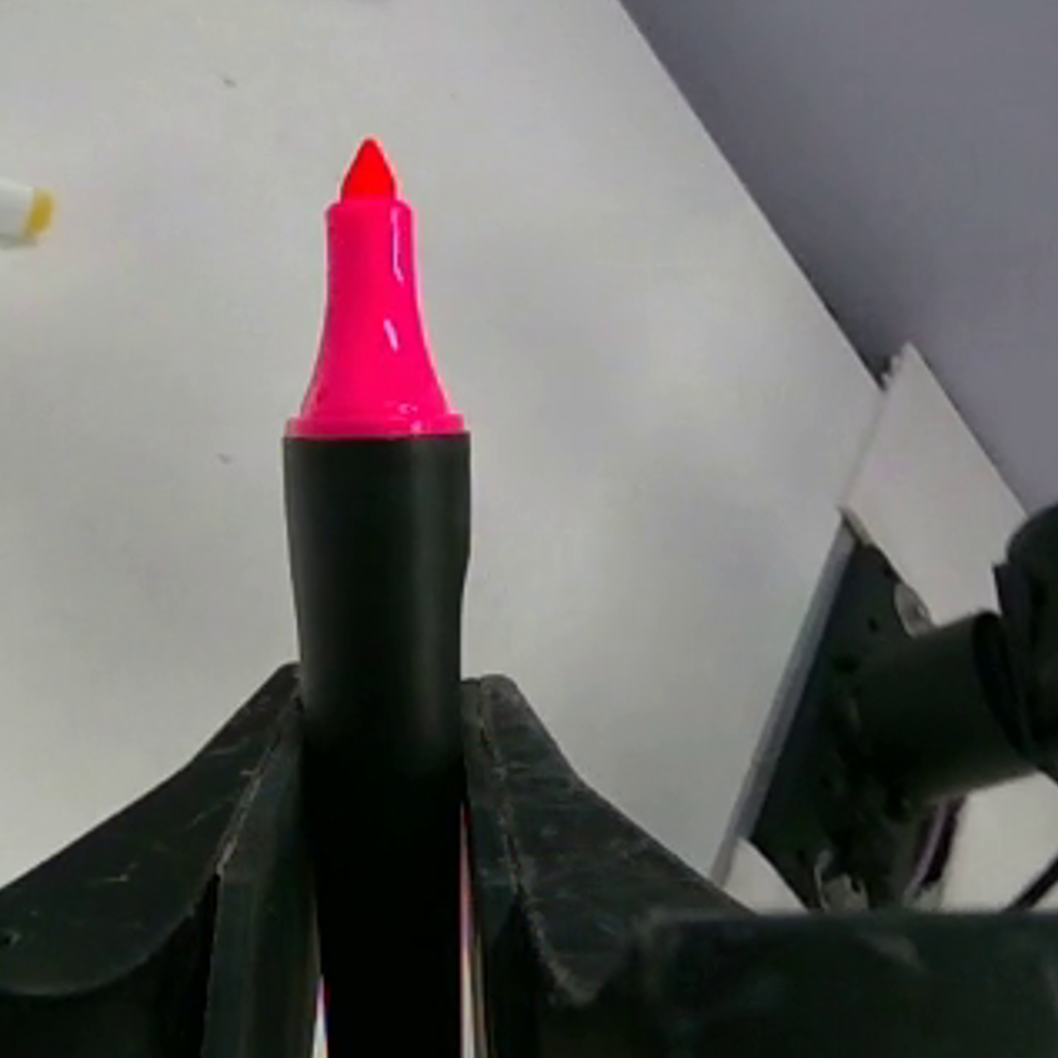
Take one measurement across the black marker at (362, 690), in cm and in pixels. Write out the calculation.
Actual size ≈ 1.4 cm
Edge pixels: (302, 690), (458, 690)
Size in pixels = 458 − 302 = 156 px
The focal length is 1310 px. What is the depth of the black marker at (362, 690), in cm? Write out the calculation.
Depth = focal length × actual size ÷ size in pixels = 1310 × 1.4 ÷ 156 = 11.8 cm
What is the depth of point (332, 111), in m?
0.423
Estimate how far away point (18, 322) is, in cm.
30.0
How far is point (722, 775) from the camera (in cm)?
43.4
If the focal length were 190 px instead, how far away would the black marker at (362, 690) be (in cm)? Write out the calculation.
Depth = focal length × actual size ÷ size in pixels = 190 × 1.4 ÷ 156 = 1.7 cm
